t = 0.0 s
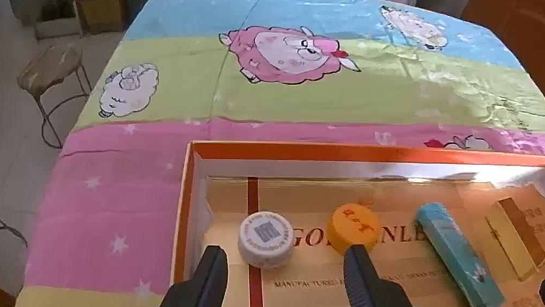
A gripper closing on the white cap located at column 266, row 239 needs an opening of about 29 mm.
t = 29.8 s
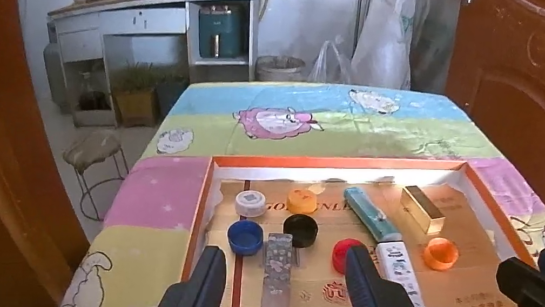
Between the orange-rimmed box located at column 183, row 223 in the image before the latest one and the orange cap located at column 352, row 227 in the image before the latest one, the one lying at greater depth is the orange cap.
